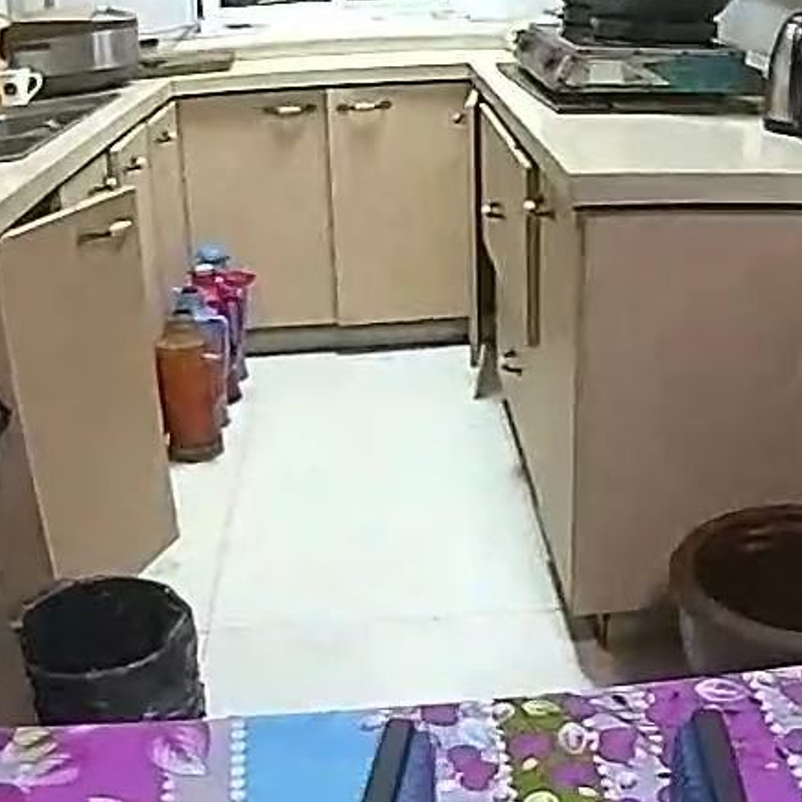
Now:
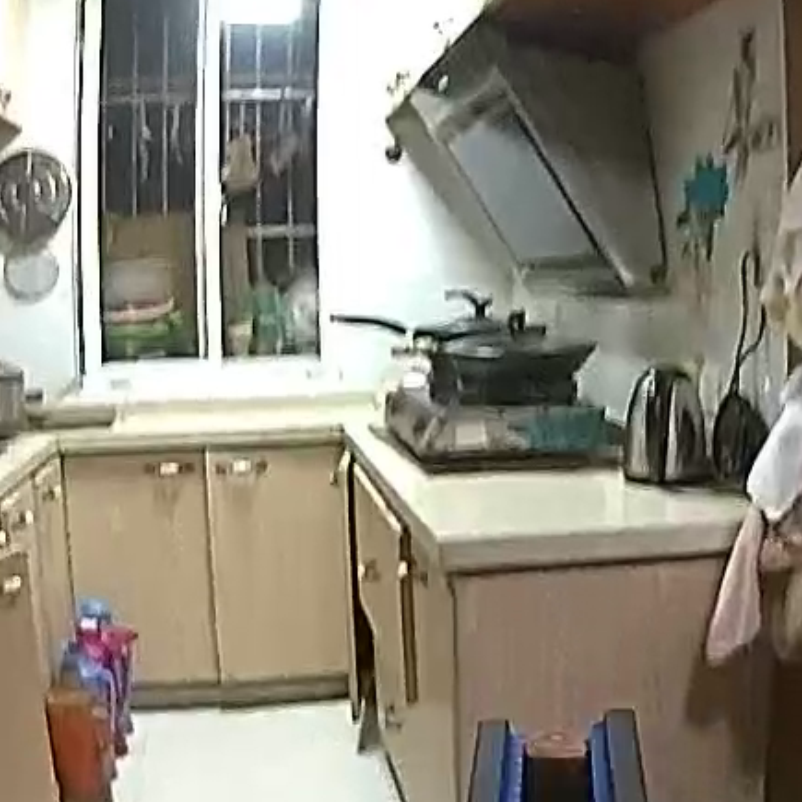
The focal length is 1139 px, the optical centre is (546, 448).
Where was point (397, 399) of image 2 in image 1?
[528, 36]
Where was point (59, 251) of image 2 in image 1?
out of view
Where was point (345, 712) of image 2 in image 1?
[464, 357]
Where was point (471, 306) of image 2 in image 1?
out of view
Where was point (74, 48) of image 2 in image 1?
out of view
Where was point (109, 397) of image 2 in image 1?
[227, 40]
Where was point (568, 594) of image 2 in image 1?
[701, 238]
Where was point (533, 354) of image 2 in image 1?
out of view
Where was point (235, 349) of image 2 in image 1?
out of view
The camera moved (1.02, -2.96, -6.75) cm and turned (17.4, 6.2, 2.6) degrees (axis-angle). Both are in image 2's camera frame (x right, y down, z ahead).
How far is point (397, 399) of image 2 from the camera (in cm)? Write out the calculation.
Match in image 1: (528, 36)
Lens distortion: too large to triangulate
Estimated depth ≈ 257.9 cm
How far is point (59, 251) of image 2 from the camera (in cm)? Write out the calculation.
Match in image 1: out of view, so can't triangulate
Estimated depth ≈ 312.1 cm
